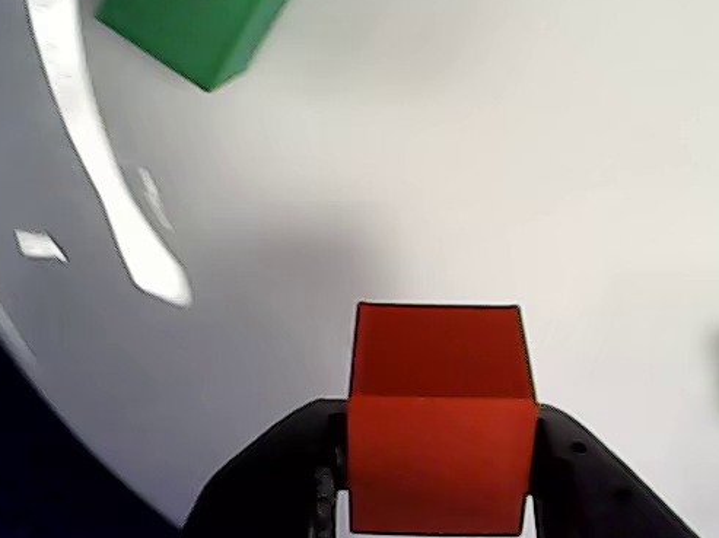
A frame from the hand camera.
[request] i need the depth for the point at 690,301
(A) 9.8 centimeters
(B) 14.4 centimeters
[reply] B
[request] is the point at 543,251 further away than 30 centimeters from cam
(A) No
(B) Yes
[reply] A
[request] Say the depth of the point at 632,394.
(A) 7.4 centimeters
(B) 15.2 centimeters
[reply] B
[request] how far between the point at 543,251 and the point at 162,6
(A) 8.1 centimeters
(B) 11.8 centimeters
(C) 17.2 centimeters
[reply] A
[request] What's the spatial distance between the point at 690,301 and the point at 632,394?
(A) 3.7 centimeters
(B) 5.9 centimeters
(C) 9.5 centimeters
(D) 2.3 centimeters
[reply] D
